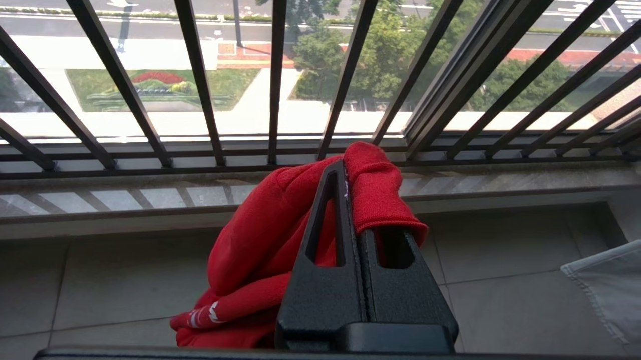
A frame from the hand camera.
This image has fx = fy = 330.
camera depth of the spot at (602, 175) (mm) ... 1154
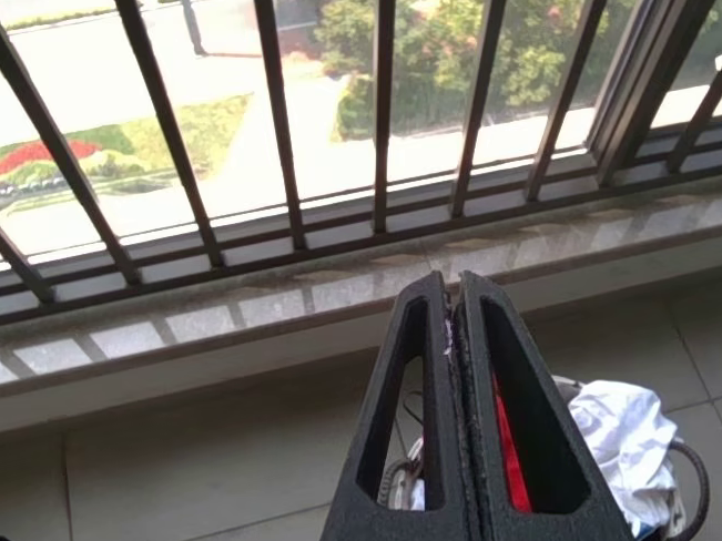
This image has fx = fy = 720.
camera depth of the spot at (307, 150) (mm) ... 1151
